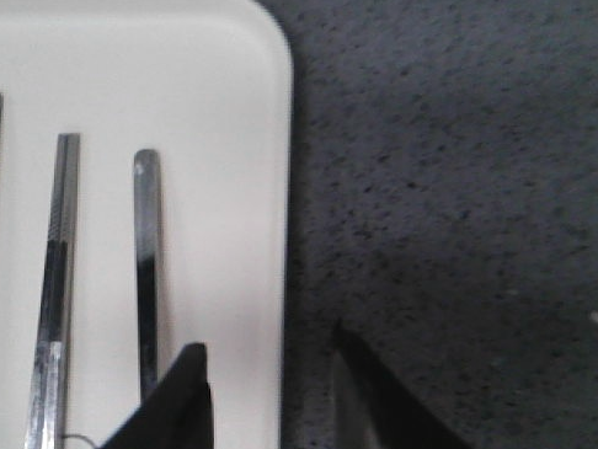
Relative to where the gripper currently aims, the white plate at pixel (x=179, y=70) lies 1.4 inches to the left and 1.7 inches up.
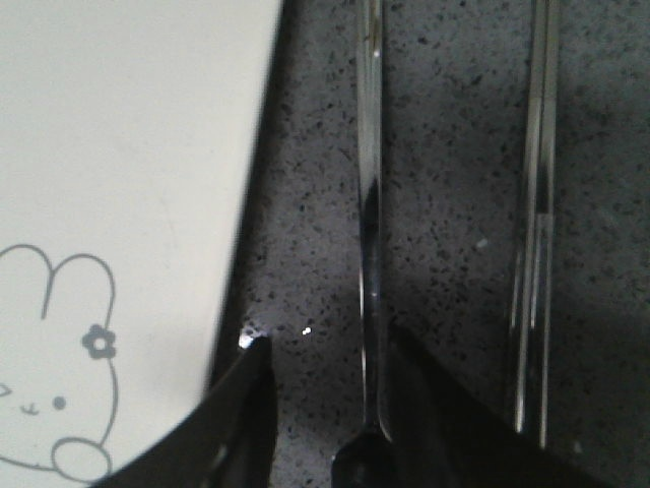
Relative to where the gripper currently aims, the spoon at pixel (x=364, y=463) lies 0.3 inches to the right and 1.5 inches down.
